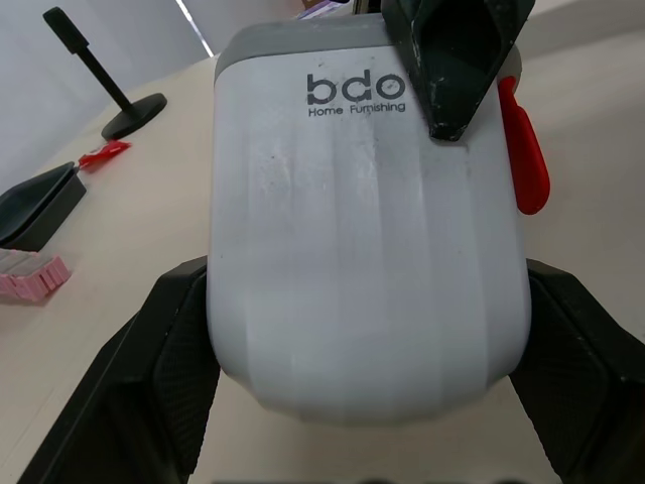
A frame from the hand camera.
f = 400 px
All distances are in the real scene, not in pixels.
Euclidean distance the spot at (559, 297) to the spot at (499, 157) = 2.7 centimeters
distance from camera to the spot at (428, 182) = 7.1 centimeters
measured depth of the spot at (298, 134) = 7.6 centimeters
